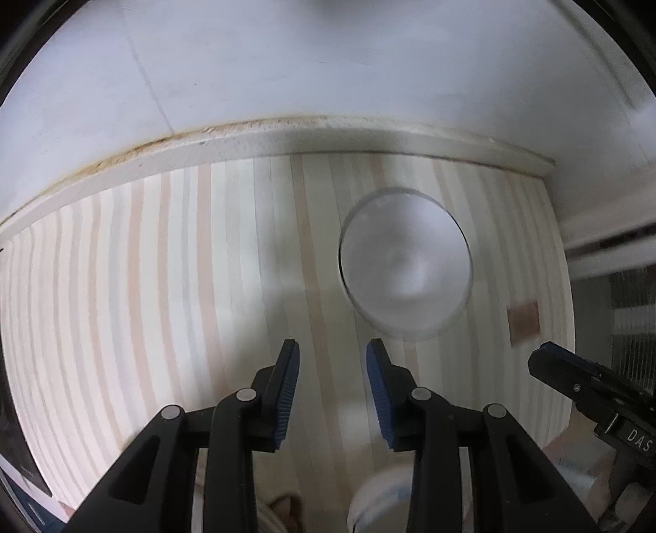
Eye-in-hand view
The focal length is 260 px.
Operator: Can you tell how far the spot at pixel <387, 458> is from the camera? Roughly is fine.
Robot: Close to 19 cm.
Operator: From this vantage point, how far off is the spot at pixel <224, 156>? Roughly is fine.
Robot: It's about 23 cm away.
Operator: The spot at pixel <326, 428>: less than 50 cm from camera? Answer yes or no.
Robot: yes
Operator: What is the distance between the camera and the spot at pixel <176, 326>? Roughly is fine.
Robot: Looks like 19 cm.
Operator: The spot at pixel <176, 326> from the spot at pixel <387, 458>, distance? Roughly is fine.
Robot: About 24 cm apart.
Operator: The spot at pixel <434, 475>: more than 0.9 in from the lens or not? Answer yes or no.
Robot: yes
